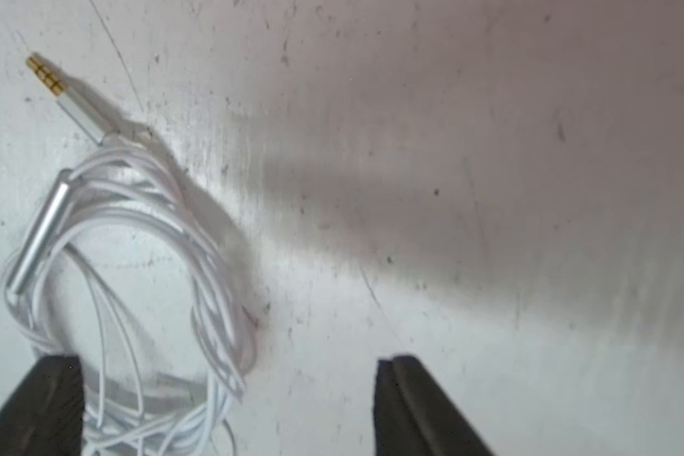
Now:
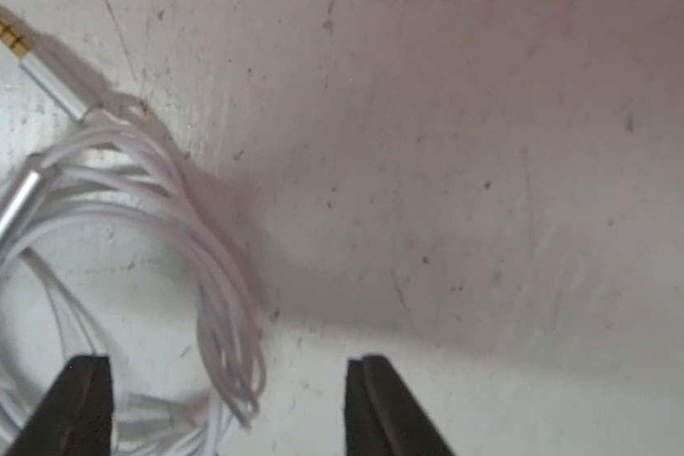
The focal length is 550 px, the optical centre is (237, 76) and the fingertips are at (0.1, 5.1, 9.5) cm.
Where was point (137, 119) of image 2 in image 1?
[147, 142]
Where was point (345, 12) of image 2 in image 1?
[297, 48]
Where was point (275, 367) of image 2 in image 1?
[271, 354]
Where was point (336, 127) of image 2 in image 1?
[300, 144]
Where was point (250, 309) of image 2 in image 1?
[241, 301]
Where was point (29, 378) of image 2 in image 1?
[79, 354]
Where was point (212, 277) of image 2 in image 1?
[202, 272]
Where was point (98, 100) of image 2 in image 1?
[115, 128]
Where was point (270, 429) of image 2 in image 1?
[271, 411]
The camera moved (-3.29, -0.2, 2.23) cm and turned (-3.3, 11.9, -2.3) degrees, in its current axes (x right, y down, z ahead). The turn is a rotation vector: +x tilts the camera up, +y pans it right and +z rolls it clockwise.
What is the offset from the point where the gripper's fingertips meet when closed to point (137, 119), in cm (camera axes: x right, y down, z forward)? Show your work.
In image 1: (147, 142)
Lens distortion: small
With the camera's turn undone = (147, 142) rotated by (3.3, -11.9, 2.3) degrees = (22, 107)
Shift in x = 22 − 137 = -115 px
Pixels from centre = 22 − 237 = -215 px
Depth = (focal length × move right − pixels from centre × move ahead) / shift = (550 × (-3.29) − (-215) × 2.23) / (-115) = (-1809.5 − (-479.45)) / (-115) = -1330.05 / (-115) = 11.6 cm
Right of the camera = (x − centre x) × depth / focal length = (137 − 237) × 11.6 / 550 = -2.1 cm
Down from the camera = (y − centre y) × depth / focal length = (119 − 76) × 11.6 / 550 = 0.9 cm
Offset = (right, down, depth) − fingertips = (-2.1, 0.9, 11.6) − (0.1, 5.1, 9.5) = (-2.2, -4.2, 2.1) cm
Between the fingers? no
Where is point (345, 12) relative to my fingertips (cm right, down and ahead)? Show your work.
In image 1: (297, 48)
Lens distortion: small
With the camera's turn undone = (297, 48) rotated by (3.3, -11.9, 2.3) degrees = (184, 16)
Shift in x = 184 − 345 = -161 px
Pixels from centre = 184 − 237 = -53 px
Depth = (focal length × move right − pixels from centre × move ahead) / shift = (550 × (-3.29) − (-53) × 2.23) / (-161) = (-1809.5 − (-118.19)) / (-161) = -1691.31 / (-161) = 10.5 cm
Right of the camera = (x − centre x) × depth / focal length = (345 − 237) × 10.5 / 550 = 2.1 cm
Down from the camera = (y − centre y) × depth / focal length = (12 − 76) × 10.5 / 550 = -1.2 cm
Offset = (right, down, depth) − fingertips = (2.1, -1.2, 10.5) − (0.1, 5.1, 9.5) = (2.0, -6.3, 1.0) cm
Between the fingers? no
